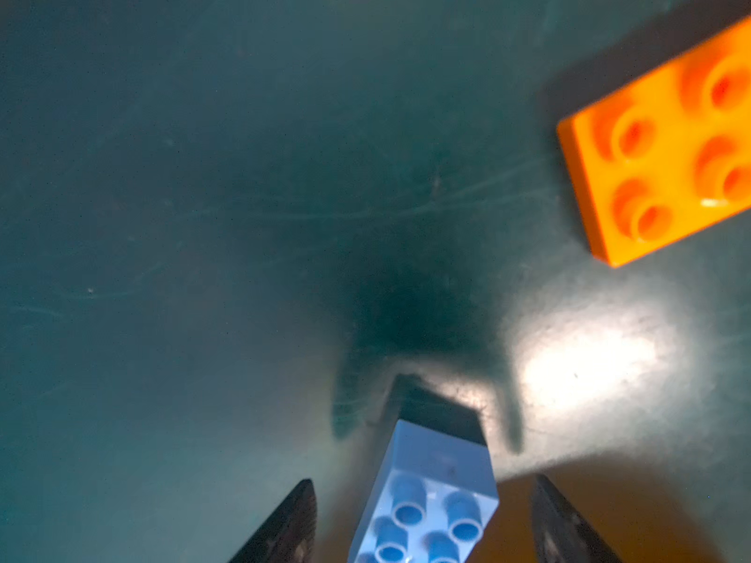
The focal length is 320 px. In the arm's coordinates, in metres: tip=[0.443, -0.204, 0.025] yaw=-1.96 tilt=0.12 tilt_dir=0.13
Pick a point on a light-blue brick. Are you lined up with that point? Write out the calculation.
Light-blue brick: pixel (431, 487)
Spot straight below the gripper: (418, 491)
Gap right in the picture ≈ 0.004 m
Gap up in the picture ≈ 0.007 m
Picture right, in the arm's axes = (cos(yaw), sin(yaw)) = (cos(-1.96), sin(-1.96)) = (-0.379, -0.925)
Picture up, in the arm's axes = (-sin(yaw), cos(yaw)) = (0.925, -0.379)
Move = gap right * picture right + gap up * picture up = 0.004 * (-0.379, -0.925) + 0.007 * (0.925, -0.379) = (0.005, -0.006) m
New position = tip + move = (0.443, -0.204) + (0.005, -0.006) = (0.448, -0.210) m
Length of the move = sqrt(0.005^2 + (-0.006)^2) = 0.008 m
Lined up (within 0.02 m)? 0.008 < 0.02, so yes
